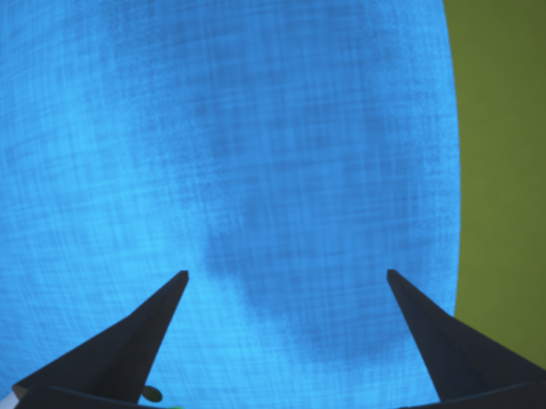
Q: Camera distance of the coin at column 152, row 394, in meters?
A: 0.286 m.
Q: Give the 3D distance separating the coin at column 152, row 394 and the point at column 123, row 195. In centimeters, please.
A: 19.9 cm.
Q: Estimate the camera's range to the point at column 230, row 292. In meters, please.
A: 0.251 m.
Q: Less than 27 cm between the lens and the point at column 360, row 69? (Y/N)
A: Y.
